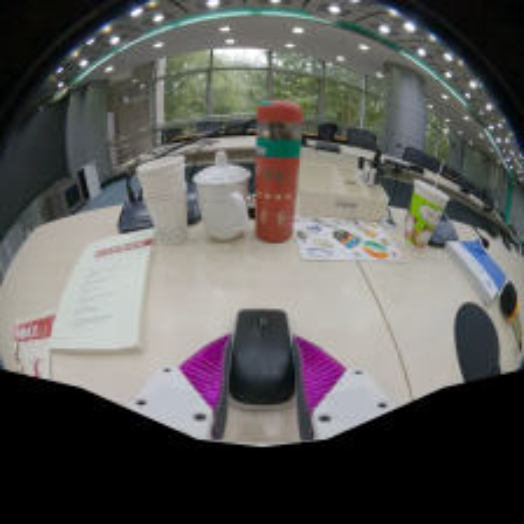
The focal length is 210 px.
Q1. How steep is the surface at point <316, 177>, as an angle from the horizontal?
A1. 39 deg.

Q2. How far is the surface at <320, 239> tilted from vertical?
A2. 89 deg.

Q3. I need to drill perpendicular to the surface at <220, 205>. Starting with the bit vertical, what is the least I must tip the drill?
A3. 85 deg.

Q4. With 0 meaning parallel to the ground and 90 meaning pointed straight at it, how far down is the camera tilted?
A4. 40 deg.

